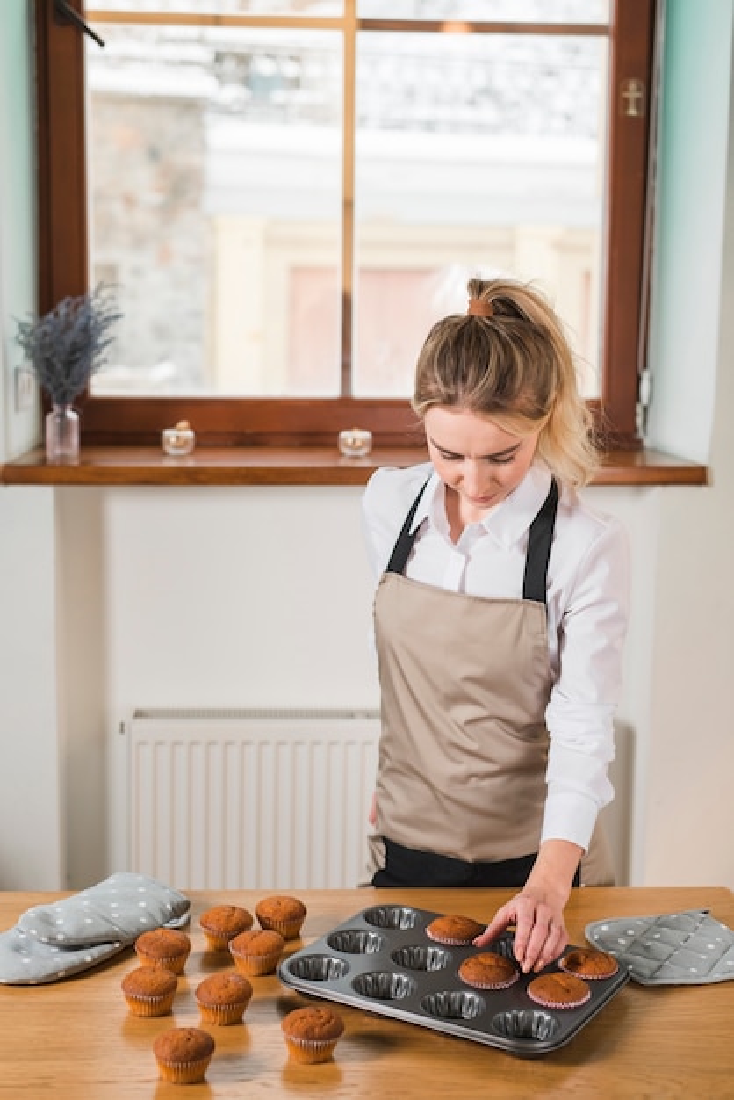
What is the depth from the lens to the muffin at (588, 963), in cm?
169.5
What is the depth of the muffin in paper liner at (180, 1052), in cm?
148.1
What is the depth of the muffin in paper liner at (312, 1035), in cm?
152.5
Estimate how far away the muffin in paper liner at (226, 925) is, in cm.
180.0
